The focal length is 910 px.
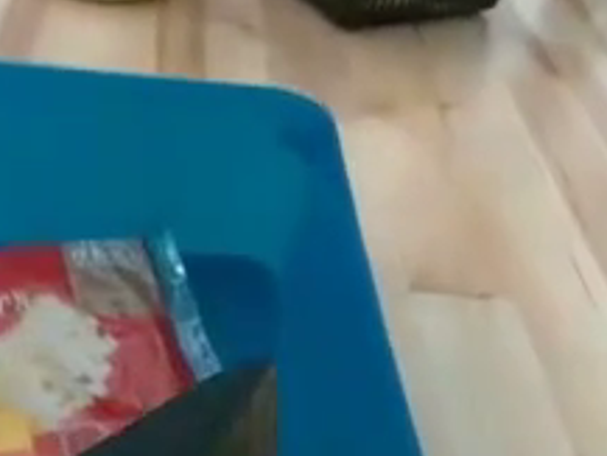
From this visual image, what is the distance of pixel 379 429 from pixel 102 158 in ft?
0.495

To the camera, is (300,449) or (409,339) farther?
(409,339)

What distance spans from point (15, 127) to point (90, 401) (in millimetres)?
101

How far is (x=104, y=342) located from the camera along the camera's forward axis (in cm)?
27.5

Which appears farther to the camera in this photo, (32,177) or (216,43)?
(216,43)

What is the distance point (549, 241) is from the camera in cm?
38.5

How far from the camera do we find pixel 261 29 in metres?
0.510

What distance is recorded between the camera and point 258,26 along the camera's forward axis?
1.681 ft

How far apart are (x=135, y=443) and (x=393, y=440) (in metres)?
0.130

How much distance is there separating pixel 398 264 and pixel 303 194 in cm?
6.0

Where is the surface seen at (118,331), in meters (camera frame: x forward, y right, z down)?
(0.280, -0.054, 0.031)

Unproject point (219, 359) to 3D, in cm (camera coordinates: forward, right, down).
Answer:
(30.0, -2.6, 4.3)

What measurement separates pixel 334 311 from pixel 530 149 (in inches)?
8.61

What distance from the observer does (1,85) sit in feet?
0.983

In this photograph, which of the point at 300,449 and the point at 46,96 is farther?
the point at 46,96

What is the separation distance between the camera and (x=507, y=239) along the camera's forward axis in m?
0.383

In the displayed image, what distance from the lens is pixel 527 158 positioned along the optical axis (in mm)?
442

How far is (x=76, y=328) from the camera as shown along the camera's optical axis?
10.93 inches

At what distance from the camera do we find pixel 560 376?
1.046 ft

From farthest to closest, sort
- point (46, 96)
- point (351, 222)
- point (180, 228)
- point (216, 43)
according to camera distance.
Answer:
point (216, 43)
point (180, 228)
point (46, 96)
point (351, 222)

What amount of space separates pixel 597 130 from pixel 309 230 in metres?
0.239

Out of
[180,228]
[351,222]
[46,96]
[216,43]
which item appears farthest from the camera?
[216,43]

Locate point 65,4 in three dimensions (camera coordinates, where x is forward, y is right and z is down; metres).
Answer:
(0.494, -0.123, -0.117)
